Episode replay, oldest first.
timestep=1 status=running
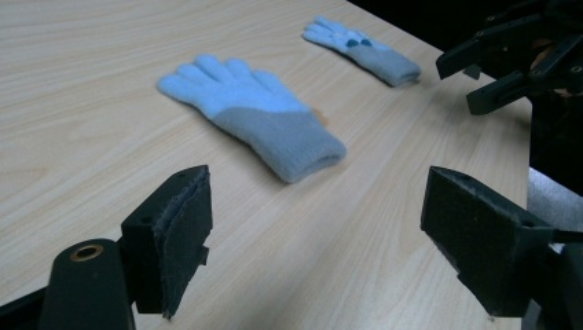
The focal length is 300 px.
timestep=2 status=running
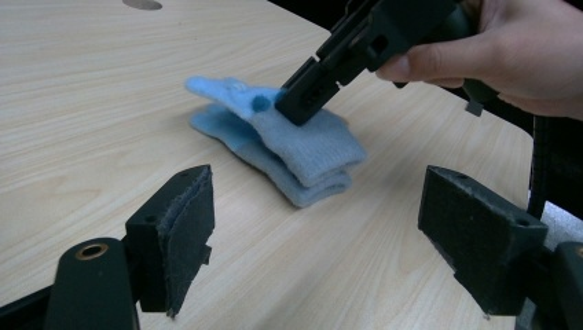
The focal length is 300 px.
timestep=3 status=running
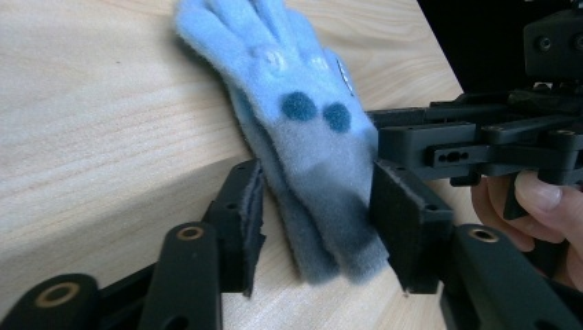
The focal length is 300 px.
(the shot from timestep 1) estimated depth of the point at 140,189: 15.3 cm
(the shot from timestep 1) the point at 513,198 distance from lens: 23.0 cm
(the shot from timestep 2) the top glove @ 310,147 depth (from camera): 19.5 cm
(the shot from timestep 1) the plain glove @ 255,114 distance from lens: 19.1 cm
